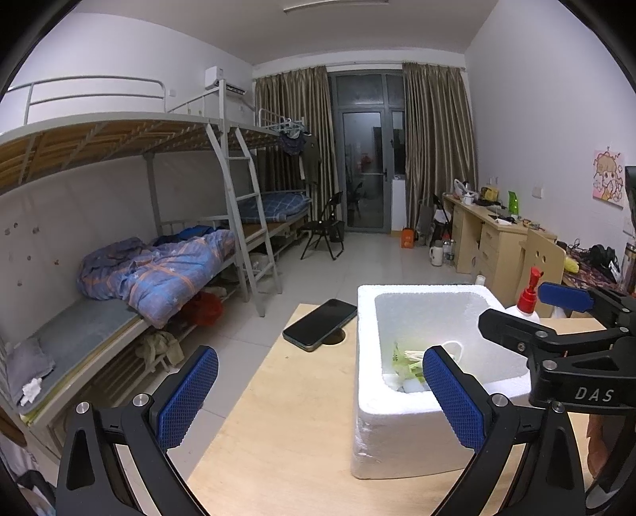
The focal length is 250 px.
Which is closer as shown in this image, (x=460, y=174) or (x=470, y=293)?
(x=470, y=293)

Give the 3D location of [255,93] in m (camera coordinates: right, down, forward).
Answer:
(-1.038, -2.973, 3.057)

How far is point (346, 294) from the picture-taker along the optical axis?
2.08 metres

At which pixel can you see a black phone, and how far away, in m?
(320, 324), 0.474 m

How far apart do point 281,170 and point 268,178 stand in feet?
0.79

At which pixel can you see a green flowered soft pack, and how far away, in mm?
[406,357], 272 mm

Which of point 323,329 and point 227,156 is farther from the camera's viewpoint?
point 227,156

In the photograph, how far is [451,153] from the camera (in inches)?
108.21

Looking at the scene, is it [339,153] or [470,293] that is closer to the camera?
[470,293]

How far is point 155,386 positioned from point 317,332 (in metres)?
1.31

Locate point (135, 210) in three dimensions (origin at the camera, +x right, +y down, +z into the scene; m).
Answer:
(-1.655, -0.593, 1.687)

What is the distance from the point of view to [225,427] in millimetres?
273

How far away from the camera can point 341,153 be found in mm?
3309

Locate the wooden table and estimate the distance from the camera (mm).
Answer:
[286,437], 264 mm

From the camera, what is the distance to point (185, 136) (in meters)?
1.52

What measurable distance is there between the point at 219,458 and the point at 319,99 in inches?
152.66

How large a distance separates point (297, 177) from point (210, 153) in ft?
4.53

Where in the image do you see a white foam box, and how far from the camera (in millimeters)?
(402, 441), 152 millimeters

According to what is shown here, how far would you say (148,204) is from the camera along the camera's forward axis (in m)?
1.82

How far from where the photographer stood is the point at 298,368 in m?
0.38

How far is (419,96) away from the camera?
2.56m
